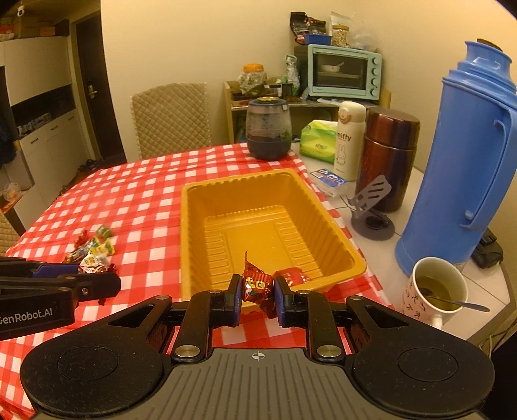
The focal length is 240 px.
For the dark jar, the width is 121 mm.
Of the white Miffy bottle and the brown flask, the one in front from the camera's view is the brown flask.
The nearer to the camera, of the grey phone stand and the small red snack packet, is the small red snack packet.
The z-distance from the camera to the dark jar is 582 mm.
